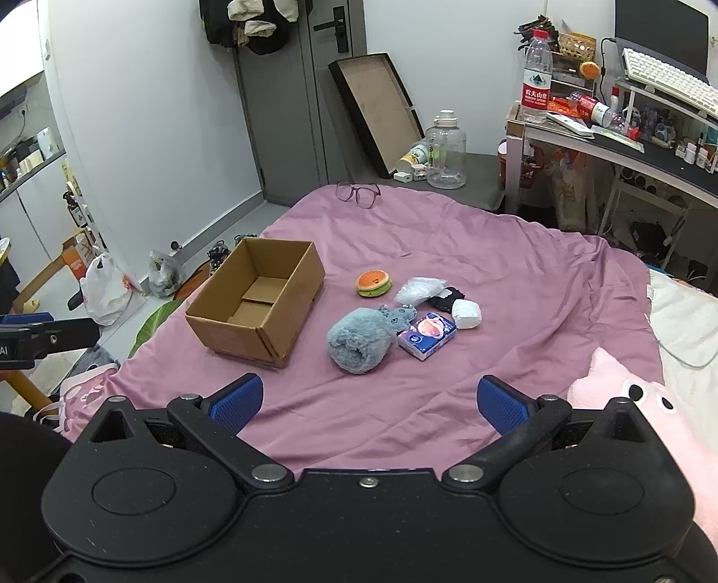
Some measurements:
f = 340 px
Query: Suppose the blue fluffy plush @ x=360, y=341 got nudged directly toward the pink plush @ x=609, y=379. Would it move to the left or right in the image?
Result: Right.
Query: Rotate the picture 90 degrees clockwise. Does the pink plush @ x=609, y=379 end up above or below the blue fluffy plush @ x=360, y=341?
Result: Below.
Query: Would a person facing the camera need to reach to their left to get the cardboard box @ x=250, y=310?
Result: No.
